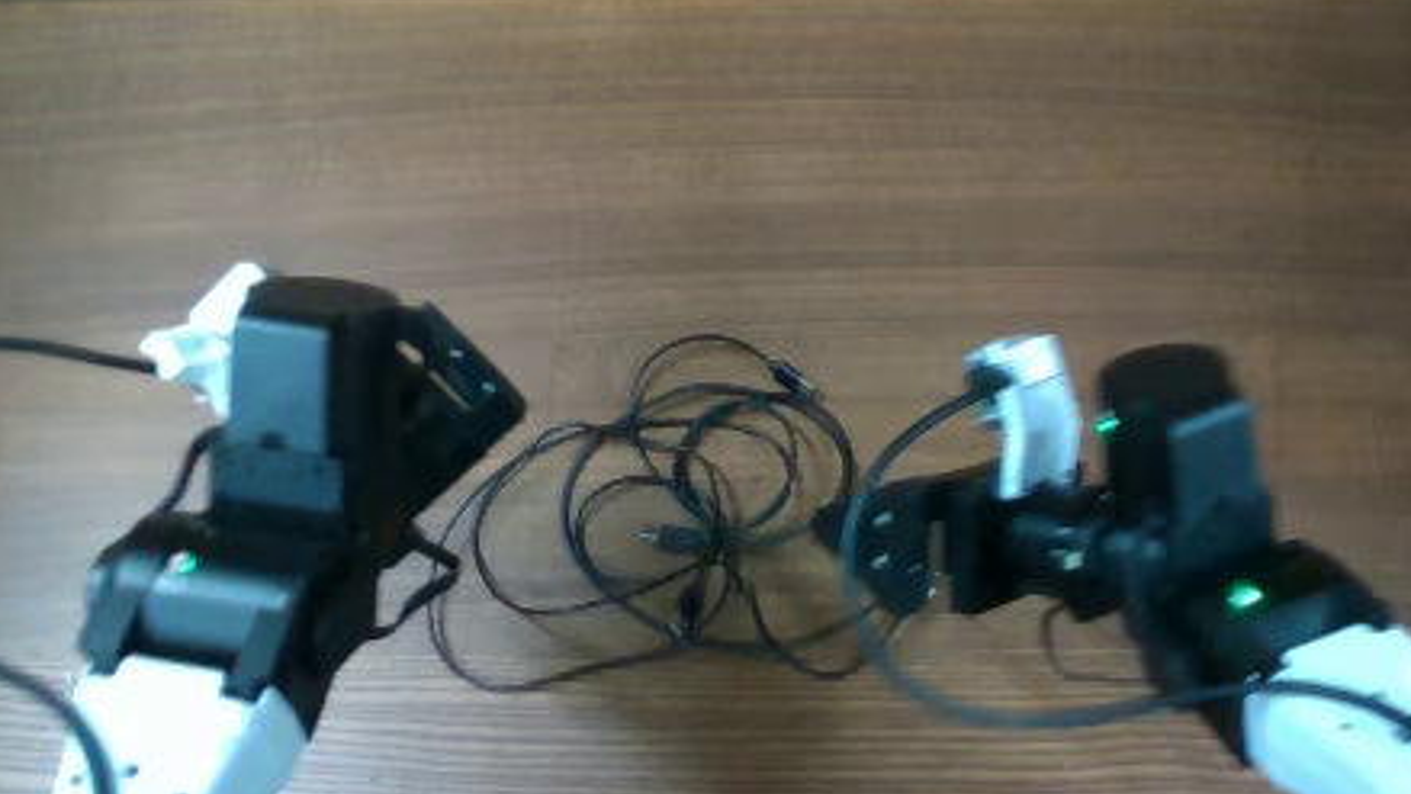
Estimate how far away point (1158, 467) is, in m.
0.624
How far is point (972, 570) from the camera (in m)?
0.699
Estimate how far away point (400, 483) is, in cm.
62.0
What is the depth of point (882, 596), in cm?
71.8
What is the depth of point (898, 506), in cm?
69.6
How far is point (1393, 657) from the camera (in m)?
0.556
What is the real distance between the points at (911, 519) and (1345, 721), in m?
0.224
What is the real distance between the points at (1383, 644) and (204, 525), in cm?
43.8
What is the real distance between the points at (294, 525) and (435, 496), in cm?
13.2
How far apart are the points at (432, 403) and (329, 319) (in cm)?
13.6
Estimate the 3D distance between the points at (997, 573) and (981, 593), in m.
0.015
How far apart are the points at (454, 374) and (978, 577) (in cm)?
26.4
